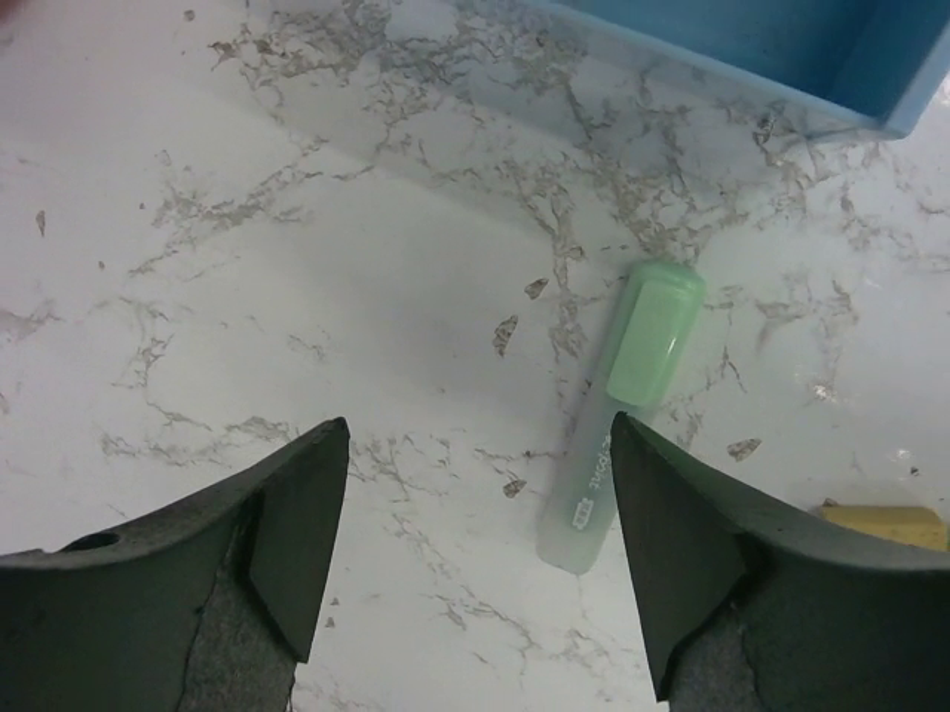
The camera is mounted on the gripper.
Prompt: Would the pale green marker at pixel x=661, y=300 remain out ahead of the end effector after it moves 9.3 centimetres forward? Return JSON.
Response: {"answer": false}

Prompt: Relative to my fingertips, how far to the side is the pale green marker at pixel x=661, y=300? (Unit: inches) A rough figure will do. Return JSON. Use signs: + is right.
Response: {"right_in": 2}

